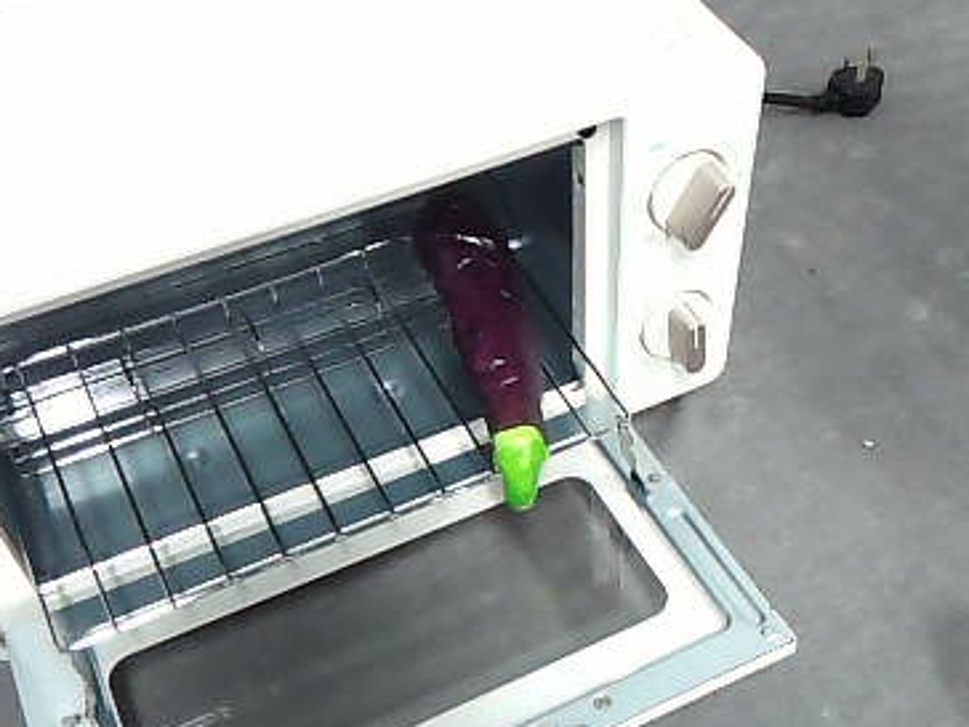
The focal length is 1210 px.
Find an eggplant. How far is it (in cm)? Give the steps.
Location: (483, 320)
Opposite edges: (464, 360), (530, 337)
Apparent span = sqrt((530 - 464)^2 + (360 - 337)^2) = 70 px
Real span ≈ 3.0 cm
Depth = focal length * real span / apparent span = 1210 * 3.0 / 70 = 51.9 cm
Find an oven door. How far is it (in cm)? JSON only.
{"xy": [413, 659], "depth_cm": 54.6}
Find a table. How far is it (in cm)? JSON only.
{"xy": [943, 419], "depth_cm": 62.7}
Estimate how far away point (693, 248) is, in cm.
51.2
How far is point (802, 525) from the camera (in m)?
0.587
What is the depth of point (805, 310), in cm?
68.0
